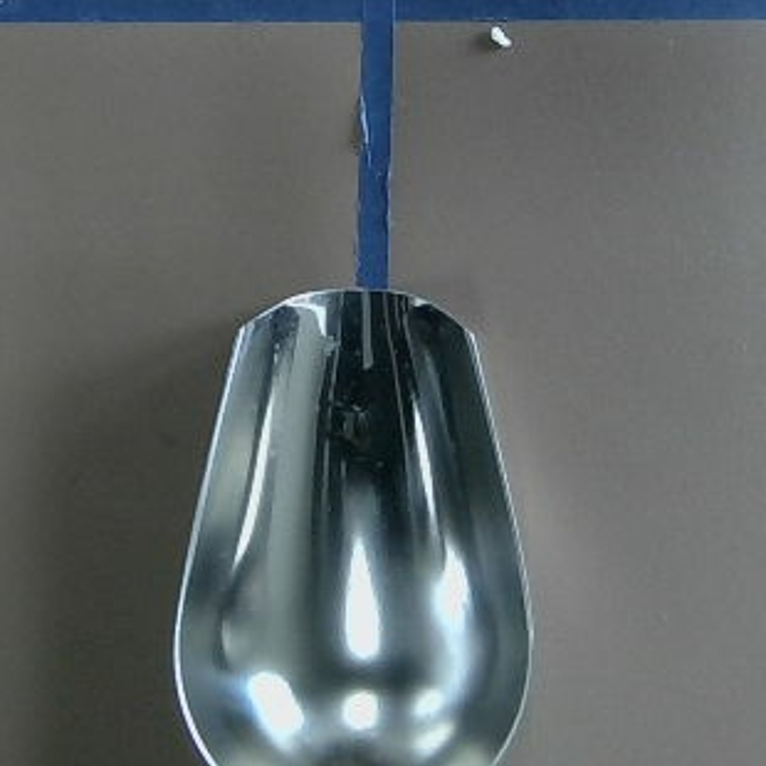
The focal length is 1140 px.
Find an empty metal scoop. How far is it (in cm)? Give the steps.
Position in the image: (352, 569)
Edge pixels: (189, 558), (520, 558)
Span in the image = 520 - 189 = 331 px
Real span: about 9.4 cm
Depth = focal length * real span / span in the image = 1140 * 9.4 / 331 = 32.4 cm
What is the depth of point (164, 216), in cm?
36.3
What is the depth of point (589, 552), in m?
0.35
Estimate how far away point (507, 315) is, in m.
0.35
